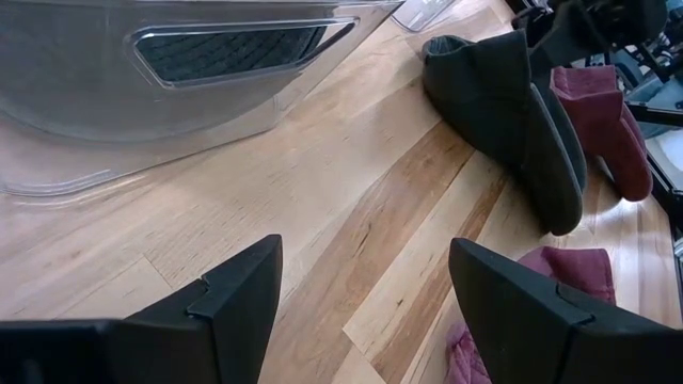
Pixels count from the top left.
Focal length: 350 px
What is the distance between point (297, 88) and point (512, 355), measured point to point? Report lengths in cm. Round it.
Around 19cm

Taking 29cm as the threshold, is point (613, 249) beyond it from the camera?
Yes

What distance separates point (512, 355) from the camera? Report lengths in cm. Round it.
Around 7cm

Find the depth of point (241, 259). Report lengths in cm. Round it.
Around 9cm

